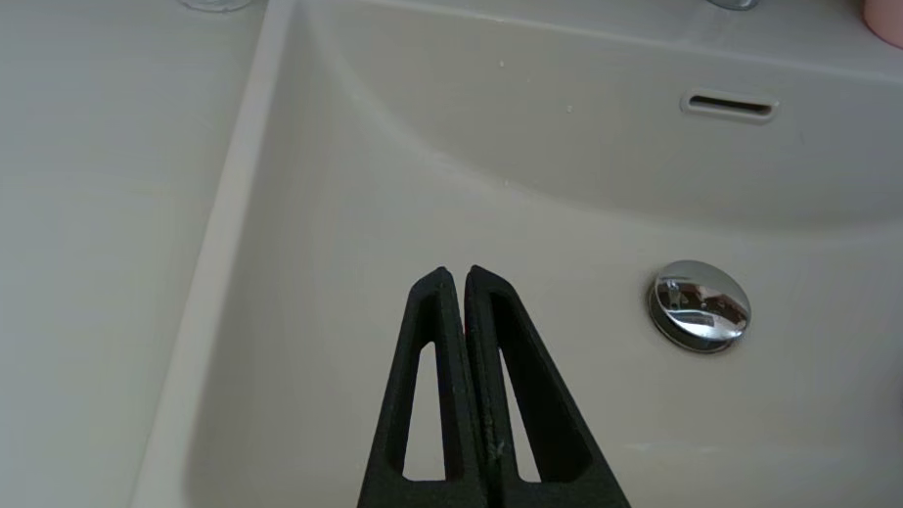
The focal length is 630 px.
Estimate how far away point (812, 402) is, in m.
0.415
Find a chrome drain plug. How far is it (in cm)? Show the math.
Position in the image: (696, 298)
Edges: (662, 270), (734, 343)
Size in the image = sqrt((734 - 662)**2 + (343 - 270)**2) = 103 px
Real size ~ 6.9 cm
Depth = focal length * real size / size in the image = 630 * 6.9 / 103 = 42.2 cm
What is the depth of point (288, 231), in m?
0.341
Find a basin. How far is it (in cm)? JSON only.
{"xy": [521, 116], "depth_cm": 44.2}
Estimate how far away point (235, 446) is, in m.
0.278
